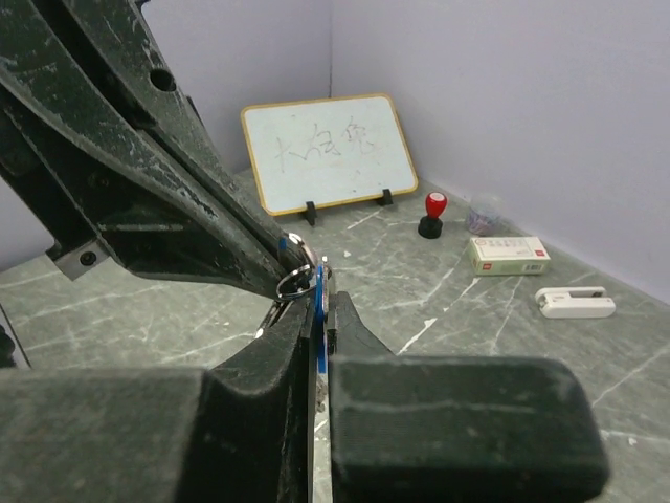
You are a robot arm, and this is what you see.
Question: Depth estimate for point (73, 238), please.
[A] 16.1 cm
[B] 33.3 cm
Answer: A

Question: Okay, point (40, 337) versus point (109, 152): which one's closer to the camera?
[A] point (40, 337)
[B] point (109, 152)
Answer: B

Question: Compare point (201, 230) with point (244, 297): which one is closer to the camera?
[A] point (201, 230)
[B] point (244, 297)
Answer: A

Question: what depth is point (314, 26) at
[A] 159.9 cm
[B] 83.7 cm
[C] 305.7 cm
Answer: B

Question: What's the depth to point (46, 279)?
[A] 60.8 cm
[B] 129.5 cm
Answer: A

